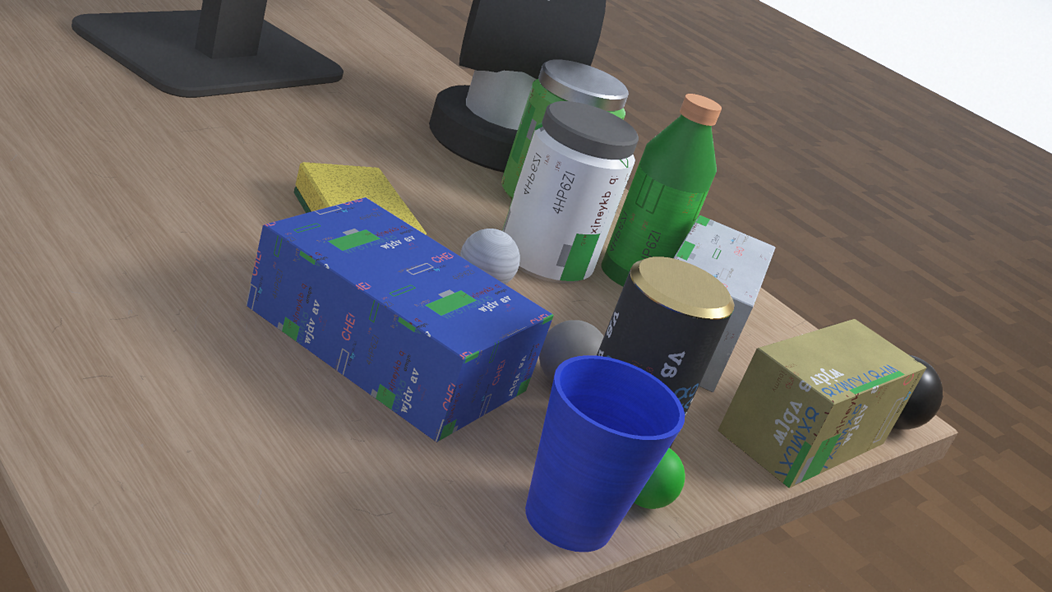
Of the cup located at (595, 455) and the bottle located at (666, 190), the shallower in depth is the cup.
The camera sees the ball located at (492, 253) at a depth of 82.0cm.
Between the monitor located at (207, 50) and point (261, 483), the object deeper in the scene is the monitor located at (207, 50).
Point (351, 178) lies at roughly 87.8cm from the camera.
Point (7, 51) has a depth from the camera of 95.6cm.
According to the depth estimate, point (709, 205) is 314.2cm from the camera.
